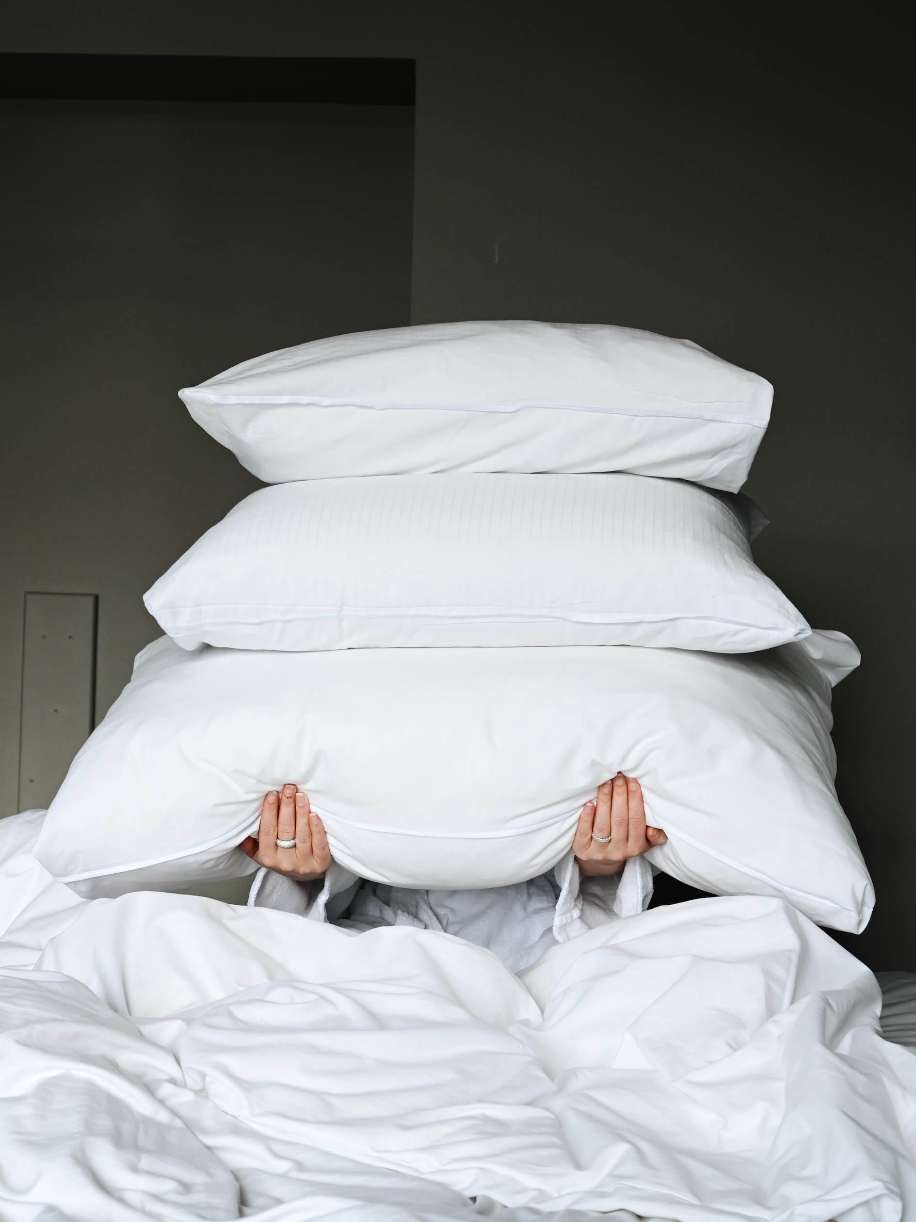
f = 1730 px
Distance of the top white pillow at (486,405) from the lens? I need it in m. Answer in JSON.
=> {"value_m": 1.43}
